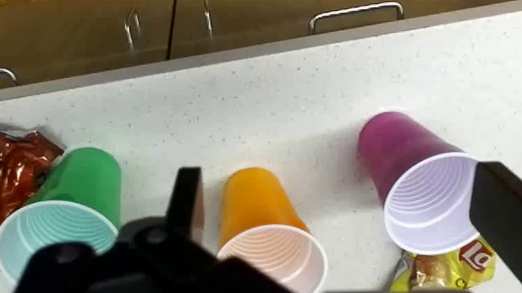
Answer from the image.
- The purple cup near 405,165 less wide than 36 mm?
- Nope.
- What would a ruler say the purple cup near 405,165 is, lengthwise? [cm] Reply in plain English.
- Along its longest axis, the purple cup near 405,165 measures 12 cm.
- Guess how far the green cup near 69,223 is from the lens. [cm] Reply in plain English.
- The green cup near 69,223 is at a depth of 40 cm.
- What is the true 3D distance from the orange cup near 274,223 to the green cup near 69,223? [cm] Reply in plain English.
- The straight-line distance between the orange cup near 274,223 and the green cup near 69,223 is 17 cm.
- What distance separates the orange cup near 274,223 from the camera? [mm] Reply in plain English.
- In camera coordinates, the orange cup near 274,223 has a depth of 367 mm.
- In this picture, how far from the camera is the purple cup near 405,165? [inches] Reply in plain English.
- The camera sees the purple cup near 405,165 at a depth of 15 in.
